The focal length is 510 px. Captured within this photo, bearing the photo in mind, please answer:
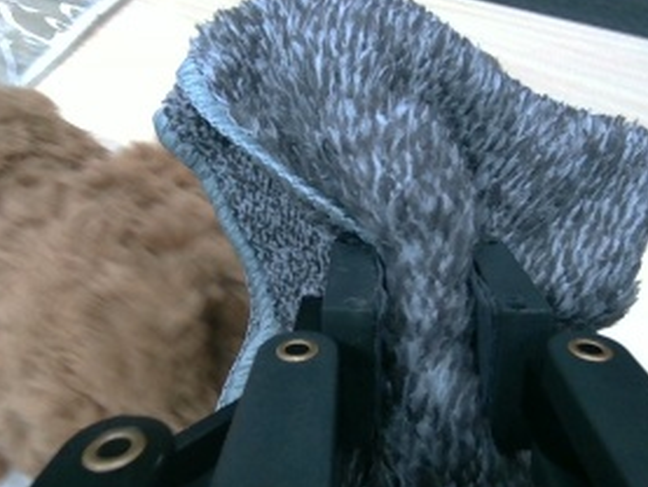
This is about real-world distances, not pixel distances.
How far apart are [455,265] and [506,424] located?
0.028 metres

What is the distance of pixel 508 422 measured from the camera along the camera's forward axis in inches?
3.13

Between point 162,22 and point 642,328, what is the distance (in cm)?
43.1

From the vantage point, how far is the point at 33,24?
1.519ft

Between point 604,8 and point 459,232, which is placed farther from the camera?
point 604,8

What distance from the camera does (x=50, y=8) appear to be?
1.551ft

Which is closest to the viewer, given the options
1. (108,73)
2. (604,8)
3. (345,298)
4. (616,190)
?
(345,298)

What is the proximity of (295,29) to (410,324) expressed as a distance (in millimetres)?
76

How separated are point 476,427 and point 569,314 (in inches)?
1.21

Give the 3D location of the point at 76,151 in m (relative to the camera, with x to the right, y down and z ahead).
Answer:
(-0.109, -0.041, 0.235)

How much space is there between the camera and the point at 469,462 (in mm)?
80

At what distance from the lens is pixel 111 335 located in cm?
17.8

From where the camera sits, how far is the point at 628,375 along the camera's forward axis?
6.4 centimetres

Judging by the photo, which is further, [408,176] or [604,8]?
[604,8]

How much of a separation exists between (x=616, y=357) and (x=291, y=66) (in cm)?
8.7

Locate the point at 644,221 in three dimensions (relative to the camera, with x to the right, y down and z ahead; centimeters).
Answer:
(6.8, -0.5, 10.1)

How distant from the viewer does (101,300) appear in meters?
0.181

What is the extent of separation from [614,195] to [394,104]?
0.170 feet

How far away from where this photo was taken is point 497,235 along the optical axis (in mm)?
105

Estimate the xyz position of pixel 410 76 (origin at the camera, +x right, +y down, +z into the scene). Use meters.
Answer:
(0.021, -0.039, 0.117)

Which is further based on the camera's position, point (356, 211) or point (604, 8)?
point (604, 8)

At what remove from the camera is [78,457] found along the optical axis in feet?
0.198

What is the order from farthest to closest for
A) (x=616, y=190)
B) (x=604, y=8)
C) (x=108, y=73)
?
(x=604, y=8)
(x=108, y=73)
(x=616, y=190)
